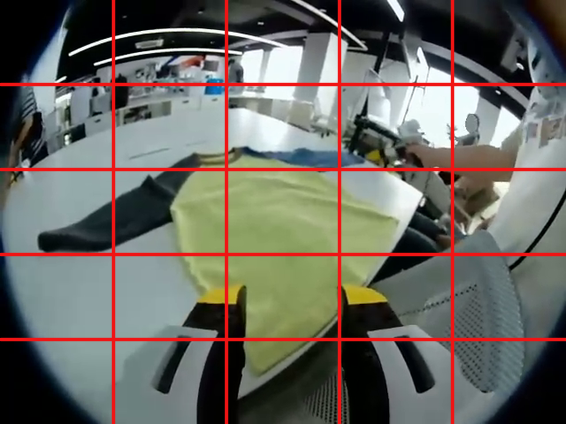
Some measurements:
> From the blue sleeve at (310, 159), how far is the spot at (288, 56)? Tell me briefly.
Just about 537.5 cm.
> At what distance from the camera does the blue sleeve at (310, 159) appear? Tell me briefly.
Depth: 52.4 cm.
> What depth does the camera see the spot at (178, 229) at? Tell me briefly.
22.4 cm.
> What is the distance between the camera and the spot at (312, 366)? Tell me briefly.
Around 13.2 cm.
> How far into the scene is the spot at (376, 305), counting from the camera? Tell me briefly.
8.4 cm from the camera.
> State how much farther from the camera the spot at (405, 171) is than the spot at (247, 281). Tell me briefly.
Depth difference is 162.0 cm.
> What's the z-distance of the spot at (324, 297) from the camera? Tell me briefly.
About 19.7 cm.
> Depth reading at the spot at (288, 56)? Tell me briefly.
The camera is 400.7 cm from the spot at (288, 56).
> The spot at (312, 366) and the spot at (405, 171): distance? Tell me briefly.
About 219.1 cm, straight-line.
